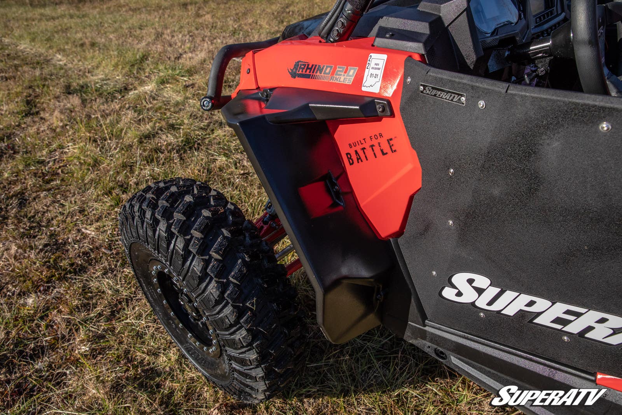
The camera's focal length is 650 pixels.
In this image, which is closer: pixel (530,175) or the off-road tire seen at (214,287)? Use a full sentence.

Of the two, pixel (530,175) and the off-road tire seen at (214,287), the one nearest the camera is pixel (530,175).

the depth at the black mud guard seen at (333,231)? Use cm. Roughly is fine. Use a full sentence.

The black mud guard seen at (333,231) appears at a camera distance of 172 cm.

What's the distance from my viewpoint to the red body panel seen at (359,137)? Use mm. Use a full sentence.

Looking through the camera, the red body panel seen at (359,137) is about 1699 mm away.

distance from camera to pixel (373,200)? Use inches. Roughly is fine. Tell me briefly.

The z-distance from the camera to pixel (373,200) is 68 in.

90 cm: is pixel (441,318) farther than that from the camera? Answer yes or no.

Yes

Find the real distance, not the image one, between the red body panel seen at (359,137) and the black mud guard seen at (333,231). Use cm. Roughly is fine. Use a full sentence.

The real-world distance between the red body panel seen at (359,137) and the black mud guard seen at (333,231) is approximately 26 cm.

